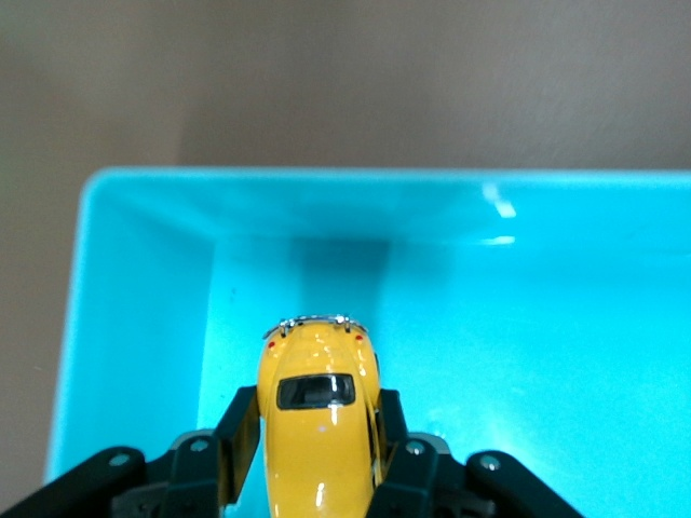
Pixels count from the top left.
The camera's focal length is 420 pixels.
(1) Is it the case that the spot at column 164, row 493 lies farther from the camera than the car at column 319, row 416?
(a) Yes (b) No
Solution: (b)
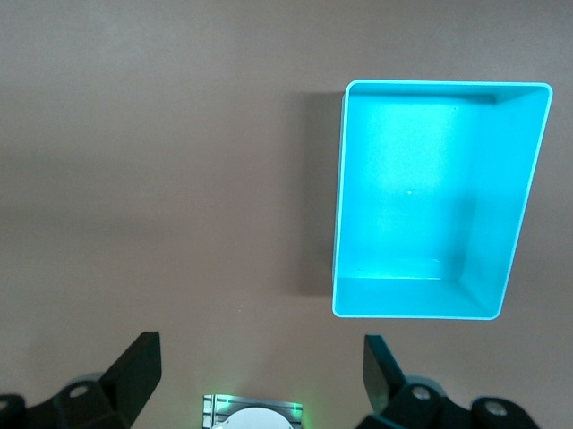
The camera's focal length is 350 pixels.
(2) Is it the case that the spot at column 529, row 106 lies farther from the camera than the spot at column 126, row 309?
(a) Yes (b) No
Solution: (b)
